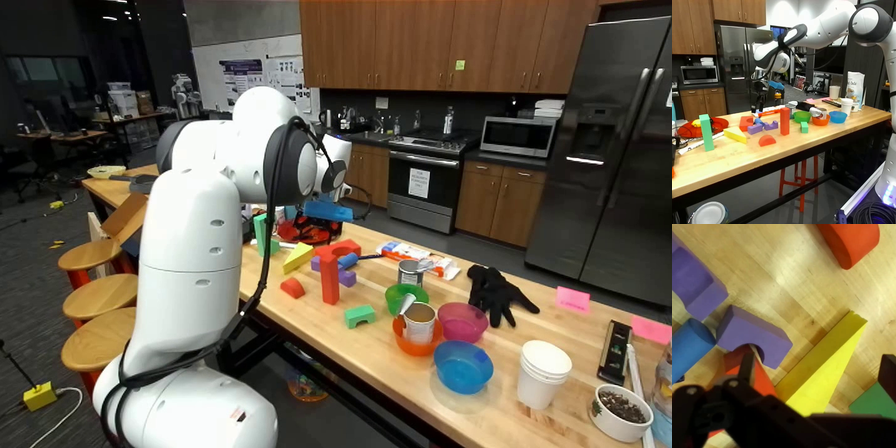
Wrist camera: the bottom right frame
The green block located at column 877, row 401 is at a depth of 36.3cm.
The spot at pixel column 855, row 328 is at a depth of 27.5cm.
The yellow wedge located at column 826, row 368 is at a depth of 27.5cm.
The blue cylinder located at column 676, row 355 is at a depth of 22.0cm.
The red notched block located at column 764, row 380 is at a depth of 26.0cm.
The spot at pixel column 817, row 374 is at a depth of 27.7cm.
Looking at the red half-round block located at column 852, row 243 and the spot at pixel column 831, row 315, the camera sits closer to the red half-round block located at column 852, row 243.
